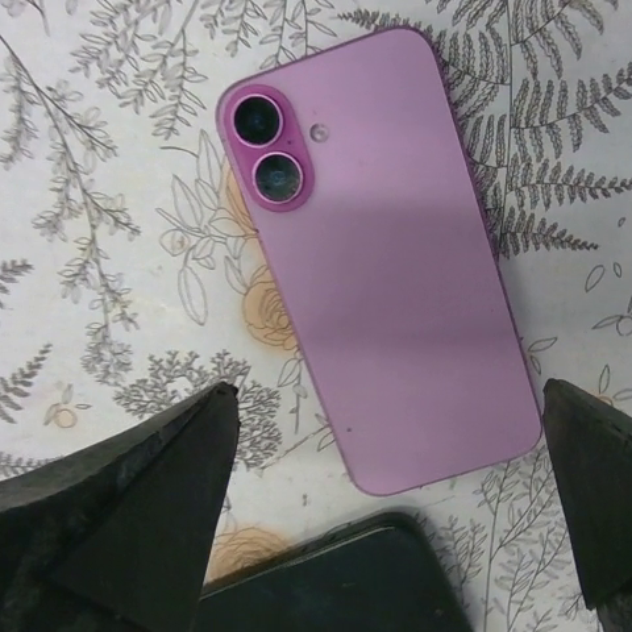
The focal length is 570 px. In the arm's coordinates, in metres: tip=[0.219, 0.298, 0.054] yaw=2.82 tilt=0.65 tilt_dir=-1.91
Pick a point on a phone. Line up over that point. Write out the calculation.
Phone: pixel (335, 124)
Where the gripper would land: (390, 346)
Offset right in the picture ≈ -0.016 m
Offset up in the picture ≈ 0.071 m
Picture right, in the arm's axes = (cos(yaw), sin(yaw)) = (cos(2.82), sin(2.82)) = (-0.949, 0.316)
Picture up, in the arm's axes = (-sin(yaw), cos(yaw)) = (-0.316, -0.949)
Move = offset right · picture right + offset up · picture up = -0.016 · (-0.949, 0.316) + 0.071 · (-0.316, -0.949) = (-0.007, -0.072) m
Goal = tip + move = (0.219, 0.298) + (-0.007, -0.072) = (0.212, 0.226) m
Distance to move = √((-0.007)² + (-0.072)²) = 0.072 m
Already lined up (within 0.02 m)? 0.072 ≥ 0.02, so no
